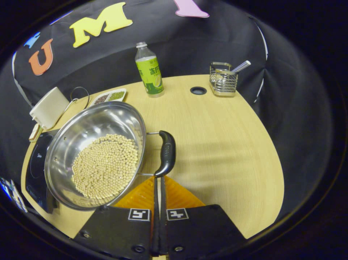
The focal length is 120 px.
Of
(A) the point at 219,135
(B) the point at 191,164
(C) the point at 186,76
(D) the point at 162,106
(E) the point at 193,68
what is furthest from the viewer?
(E) the point at 193,68

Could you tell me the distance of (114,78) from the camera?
536 mm

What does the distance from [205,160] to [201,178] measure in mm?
40

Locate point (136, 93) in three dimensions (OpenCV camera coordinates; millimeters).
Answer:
(-139, -159, 405)

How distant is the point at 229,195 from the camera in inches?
6.00

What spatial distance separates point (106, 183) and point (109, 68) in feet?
2.07

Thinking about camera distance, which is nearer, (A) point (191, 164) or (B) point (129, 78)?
(A) point (191, 164)

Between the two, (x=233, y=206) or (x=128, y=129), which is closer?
(x=233, y=206)

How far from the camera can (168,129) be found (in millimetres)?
270

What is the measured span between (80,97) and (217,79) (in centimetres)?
80.0

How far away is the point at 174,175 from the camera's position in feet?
0.64

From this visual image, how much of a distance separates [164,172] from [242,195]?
15.5 centimetres

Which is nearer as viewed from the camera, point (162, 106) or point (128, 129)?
point (128, 129)

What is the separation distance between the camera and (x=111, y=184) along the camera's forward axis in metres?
0.17

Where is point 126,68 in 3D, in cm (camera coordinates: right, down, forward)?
(-23.8, -37.8, 50.5)

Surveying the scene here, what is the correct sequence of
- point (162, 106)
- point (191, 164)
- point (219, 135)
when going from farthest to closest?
point (162, 106) > point (219, 135) > point (191, 164)

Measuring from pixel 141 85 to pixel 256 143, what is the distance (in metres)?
0.47

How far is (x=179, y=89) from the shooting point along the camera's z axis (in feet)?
1.25

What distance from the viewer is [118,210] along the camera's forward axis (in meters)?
0.06

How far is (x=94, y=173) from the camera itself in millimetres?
186

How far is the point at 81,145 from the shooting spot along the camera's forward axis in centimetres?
23.3

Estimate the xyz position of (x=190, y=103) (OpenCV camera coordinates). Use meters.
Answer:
(0.048, -0.088, 0.326)

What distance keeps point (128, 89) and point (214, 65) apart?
35.7 cm
